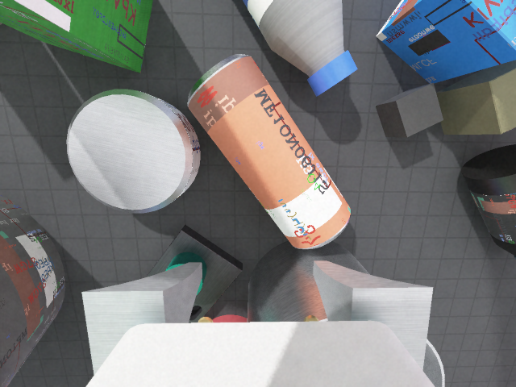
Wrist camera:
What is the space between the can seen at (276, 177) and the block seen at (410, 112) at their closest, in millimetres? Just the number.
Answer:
61
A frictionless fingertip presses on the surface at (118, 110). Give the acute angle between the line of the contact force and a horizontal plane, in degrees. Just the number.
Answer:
90
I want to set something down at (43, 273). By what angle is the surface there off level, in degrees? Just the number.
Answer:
78
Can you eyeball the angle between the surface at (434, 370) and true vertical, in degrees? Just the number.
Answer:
0
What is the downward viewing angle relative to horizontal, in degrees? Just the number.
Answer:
76
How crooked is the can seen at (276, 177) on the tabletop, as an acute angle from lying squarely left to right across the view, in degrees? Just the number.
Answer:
54
